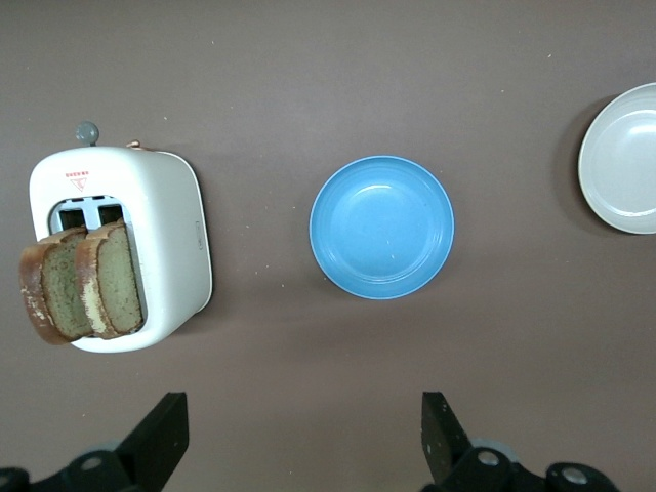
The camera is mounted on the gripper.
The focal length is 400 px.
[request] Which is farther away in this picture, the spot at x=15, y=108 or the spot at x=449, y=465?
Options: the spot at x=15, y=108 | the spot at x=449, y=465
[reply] the spot at x=15, y=108
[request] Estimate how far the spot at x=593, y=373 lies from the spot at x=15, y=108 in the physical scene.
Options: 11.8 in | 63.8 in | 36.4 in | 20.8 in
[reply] 36.4 in
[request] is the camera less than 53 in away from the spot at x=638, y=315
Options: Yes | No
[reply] Yes
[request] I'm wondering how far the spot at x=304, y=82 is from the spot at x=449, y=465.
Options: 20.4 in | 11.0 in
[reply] 20.4 in
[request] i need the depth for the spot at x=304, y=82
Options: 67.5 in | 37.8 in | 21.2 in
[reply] 21.2 in
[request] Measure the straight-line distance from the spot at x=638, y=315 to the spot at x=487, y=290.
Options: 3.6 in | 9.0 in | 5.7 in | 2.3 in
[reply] 9.0 in
